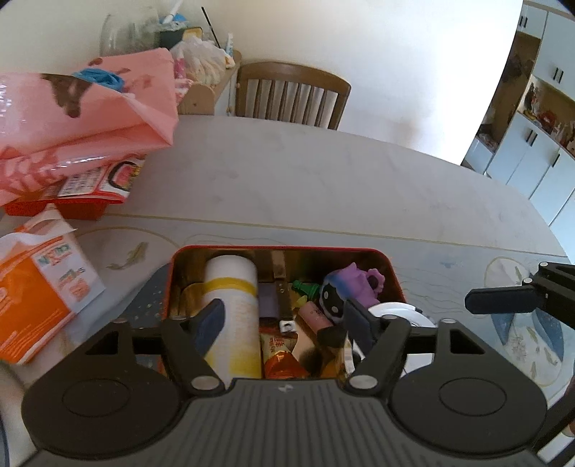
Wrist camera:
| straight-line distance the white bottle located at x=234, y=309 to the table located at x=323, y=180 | 0.279 meters. |
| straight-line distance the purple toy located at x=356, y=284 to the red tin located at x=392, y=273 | 0.036 meters. |
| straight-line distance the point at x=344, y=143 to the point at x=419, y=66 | 0.874 meters. |
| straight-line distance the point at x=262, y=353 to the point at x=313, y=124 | 1.076 meters. |
